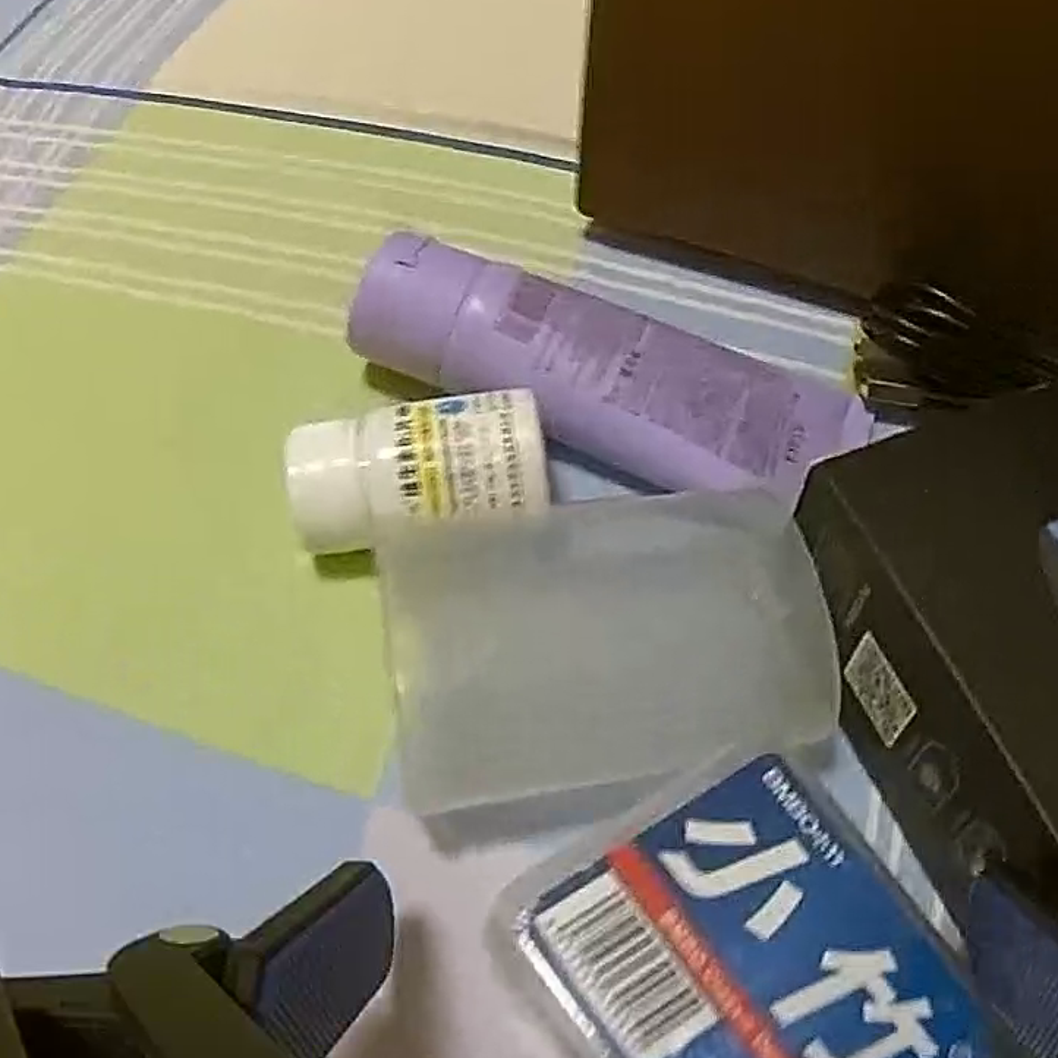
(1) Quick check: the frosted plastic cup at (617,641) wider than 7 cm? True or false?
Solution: false
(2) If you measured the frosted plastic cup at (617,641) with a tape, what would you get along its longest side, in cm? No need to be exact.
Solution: roughly 7 cm
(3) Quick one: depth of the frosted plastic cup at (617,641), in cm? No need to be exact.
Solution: roughly 17 cm
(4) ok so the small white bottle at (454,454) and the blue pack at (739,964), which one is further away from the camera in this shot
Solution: the small white bottle
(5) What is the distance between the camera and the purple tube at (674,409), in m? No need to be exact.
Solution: roughly 0.20 m
